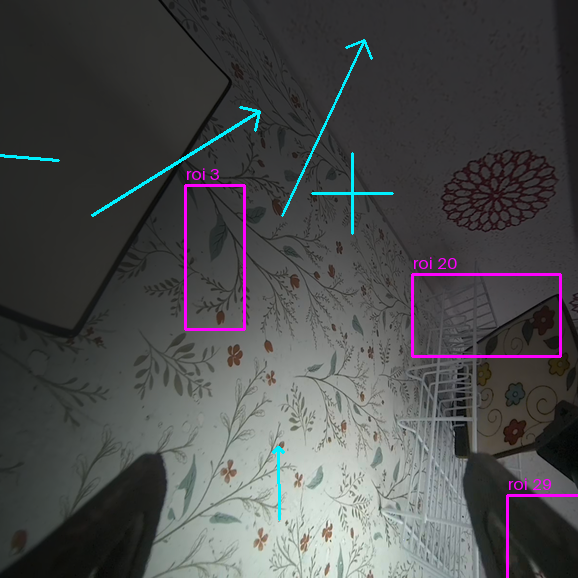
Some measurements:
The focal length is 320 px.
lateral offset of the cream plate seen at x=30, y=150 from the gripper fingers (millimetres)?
left: 143 millimetres
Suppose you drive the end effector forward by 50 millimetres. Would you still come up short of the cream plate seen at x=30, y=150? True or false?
true
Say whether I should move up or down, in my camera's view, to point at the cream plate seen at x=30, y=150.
up
